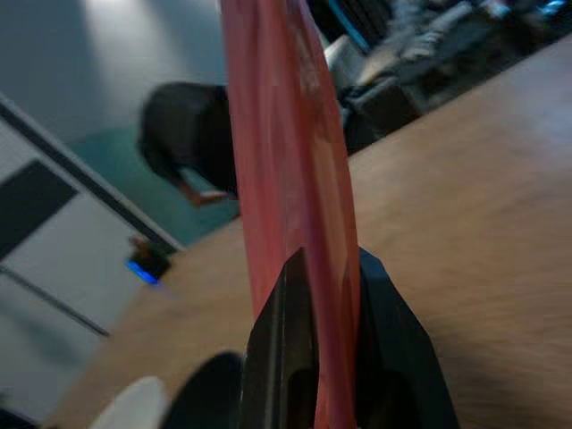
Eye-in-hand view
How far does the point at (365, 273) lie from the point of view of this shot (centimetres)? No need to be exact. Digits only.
8

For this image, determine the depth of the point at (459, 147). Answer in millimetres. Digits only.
334

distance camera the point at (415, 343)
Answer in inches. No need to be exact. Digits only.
3

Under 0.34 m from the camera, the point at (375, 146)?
no

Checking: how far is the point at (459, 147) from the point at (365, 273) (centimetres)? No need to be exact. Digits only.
30

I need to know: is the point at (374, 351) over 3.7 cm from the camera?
yes

